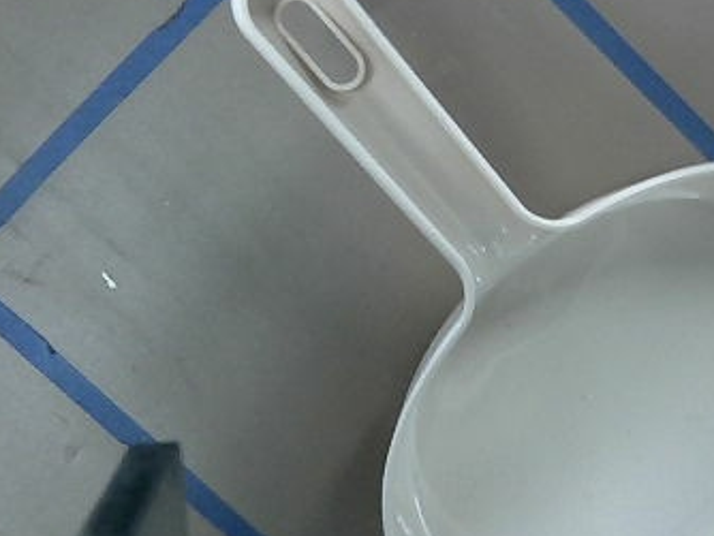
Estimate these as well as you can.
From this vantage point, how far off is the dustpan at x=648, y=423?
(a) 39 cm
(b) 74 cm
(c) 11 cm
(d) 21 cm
a
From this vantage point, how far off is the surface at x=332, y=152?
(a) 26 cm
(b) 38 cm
b
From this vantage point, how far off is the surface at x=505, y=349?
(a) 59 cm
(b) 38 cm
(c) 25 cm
b
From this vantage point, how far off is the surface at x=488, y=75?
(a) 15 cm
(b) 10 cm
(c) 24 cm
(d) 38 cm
d
